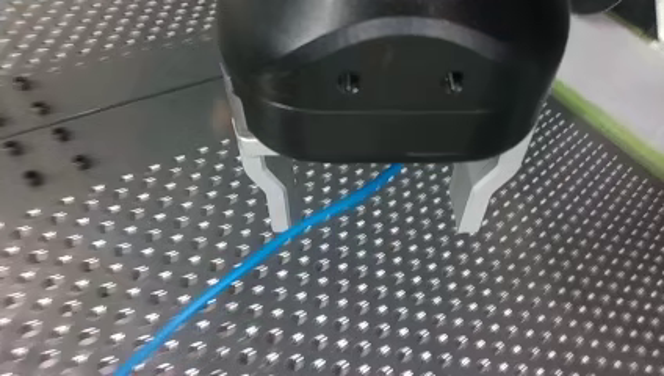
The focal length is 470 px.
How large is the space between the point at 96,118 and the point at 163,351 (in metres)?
0.191

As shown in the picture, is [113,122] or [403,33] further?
[113,122]

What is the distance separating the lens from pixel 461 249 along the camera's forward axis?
0.378 meters

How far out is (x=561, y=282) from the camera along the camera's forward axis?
38.8 centimetres

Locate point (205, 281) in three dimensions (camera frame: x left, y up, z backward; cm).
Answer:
(8.2, -4.9, -29.6)

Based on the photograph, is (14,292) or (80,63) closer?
(14,292)

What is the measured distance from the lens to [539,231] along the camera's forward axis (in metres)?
0.422

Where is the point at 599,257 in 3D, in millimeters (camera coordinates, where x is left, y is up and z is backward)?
(-232, -49, -424)

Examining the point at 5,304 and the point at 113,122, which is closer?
the point at 5,304

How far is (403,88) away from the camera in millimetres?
81

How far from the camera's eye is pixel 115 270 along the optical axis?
282 mm

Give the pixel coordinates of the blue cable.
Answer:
(313,216)

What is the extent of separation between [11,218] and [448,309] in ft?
0.938

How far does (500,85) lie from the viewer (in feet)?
0.263

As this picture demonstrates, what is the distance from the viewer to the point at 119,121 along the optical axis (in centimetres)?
35.9

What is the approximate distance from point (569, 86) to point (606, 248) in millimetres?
283

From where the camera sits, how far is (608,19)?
864 millimetres

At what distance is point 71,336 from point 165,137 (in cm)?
16.3
